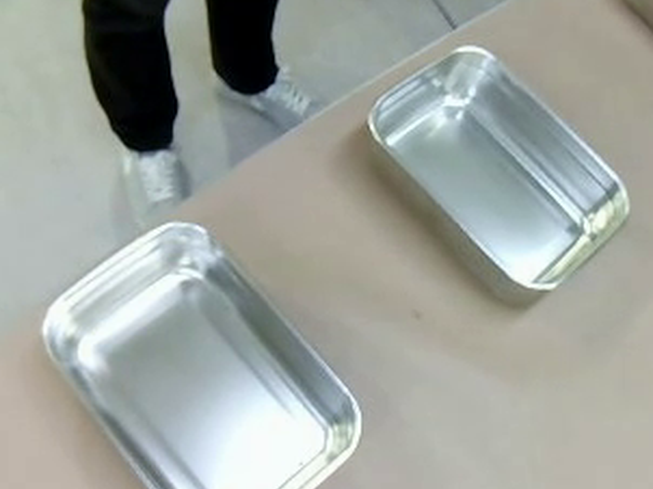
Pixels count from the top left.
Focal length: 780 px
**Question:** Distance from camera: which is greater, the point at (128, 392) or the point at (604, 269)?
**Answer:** The point at (604, 269)

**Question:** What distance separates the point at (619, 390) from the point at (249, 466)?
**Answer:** Around 27.6 centimeters

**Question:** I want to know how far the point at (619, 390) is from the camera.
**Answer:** Around 54.7 centimeters

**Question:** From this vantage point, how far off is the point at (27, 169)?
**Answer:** Around 155.6 centimeters

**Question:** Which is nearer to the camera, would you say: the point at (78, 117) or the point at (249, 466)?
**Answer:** The point at (249, 466)

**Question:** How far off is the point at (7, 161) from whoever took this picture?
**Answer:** Around 156.0 centimeters

